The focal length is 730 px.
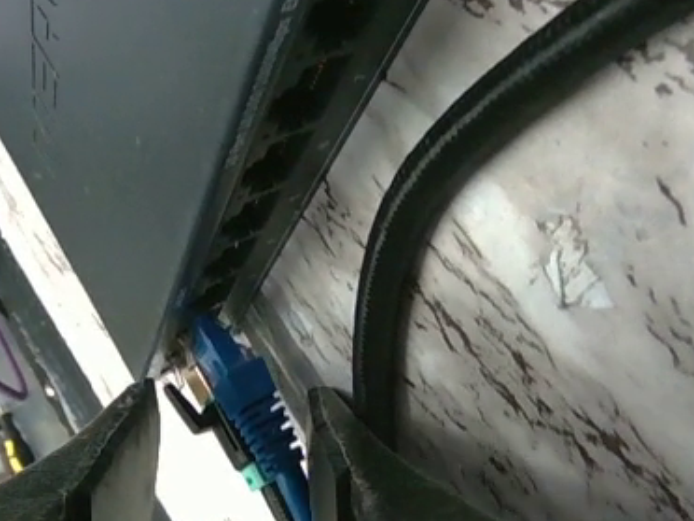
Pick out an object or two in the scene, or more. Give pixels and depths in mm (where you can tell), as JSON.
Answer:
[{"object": "switch", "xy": [144, 21], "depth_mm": 91}, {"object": "blue plug", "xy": [241, 398], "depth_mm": 138}, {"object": "black cable", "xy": [446, 144]}]

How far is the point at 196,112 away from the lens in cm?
8.9

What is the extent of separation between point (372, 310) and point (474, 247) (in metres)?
0.021

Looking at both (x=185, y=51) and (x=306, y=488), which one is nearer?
(x=185, y=51)

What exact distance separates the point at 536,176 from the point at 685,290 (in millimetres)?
20

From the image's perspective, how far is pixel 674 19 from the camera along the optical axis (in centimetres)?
6.7

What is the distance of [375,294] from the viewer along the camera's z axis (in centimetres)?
11.0

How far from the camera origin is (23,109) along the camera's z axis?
0.505 ft

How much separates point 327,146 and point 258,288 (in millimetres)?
51

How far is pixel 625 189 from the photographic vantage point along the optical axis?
0.078 metres

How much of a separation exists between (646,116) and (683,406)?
0.104 ft

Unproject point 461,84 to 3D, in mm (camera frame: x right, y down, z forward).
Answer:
(13, -20, 89)

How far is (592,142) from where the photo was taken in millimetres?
79

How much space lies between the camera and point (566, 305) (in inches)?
3.52

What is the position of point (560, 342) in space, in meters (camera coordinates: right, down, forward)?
(0.026, 0.010, 0.093)

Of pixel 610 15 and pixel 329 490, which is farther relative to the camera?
pixel 329 490

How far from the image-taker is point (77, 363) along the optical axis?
360 mm

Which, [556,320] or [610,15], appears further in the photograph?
[556,320]
